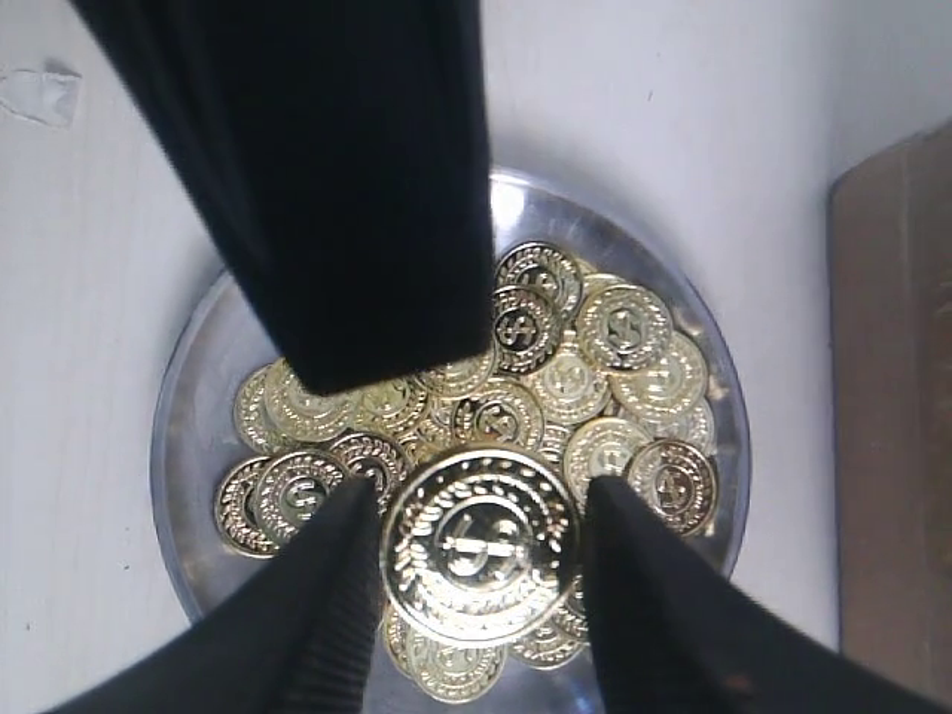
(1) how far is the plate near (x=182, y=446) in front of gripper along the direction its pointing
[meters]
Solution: 0.119 m
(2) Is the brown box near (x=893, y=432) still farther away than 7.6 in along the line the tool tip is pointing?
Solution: no
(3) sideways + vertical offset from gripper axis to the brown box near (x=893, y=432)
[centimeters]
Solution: right: 13.3 cm / down: 4.0 cm
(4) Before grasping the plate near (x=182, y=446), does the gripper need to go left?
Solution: yes
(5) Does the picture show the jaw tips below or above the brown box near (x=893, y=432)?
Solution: below
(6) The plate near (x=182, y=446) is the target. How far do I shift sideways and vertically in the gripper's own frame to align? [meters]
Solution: left: 0.098 m / down: 0.051 m
